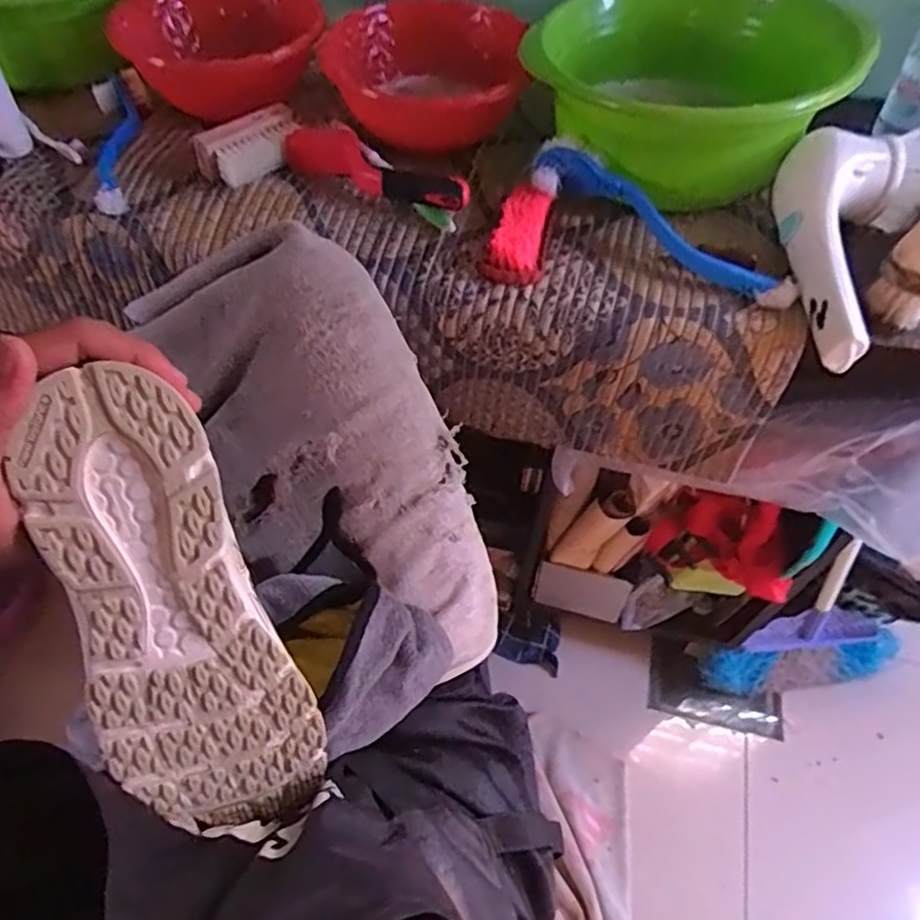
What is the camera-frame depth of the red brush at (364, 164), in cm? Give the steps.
Edge pixels: (285, 138), (468, 201)
Real size across the view ≈ 17.0 cm
Size in the image = √((468 - 285)² + (201 - 138)²) = 194 px
Focal length ≈ 660 px
Distance = focal length · real size / size in the image = 660 · 17.0 / 194 = 57.8 cm
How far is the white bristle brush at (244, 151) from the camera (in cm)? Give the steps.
Edge pixels: (196, 162), (298, 123)
Real size across the view ≈ 9.8 cm
Size in the image = √((298 - 196)² + (162 - 123)²) = 109 px
Distance = focal length · real size / size in the image = 660 · 9.8 / 109 = 59.3 cm
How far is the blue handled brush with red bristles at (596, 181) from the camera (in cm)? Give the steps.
Edge pixels: (481, 259), (796, 285)
Real size across the view ≈ 26.2 cm
Size in the image = √((796 - 481)² + (285 - 259)²) = 316 px
Distance = focal length · real size / size in the image = 660 · 26.2 / 316 = 54.7 cm
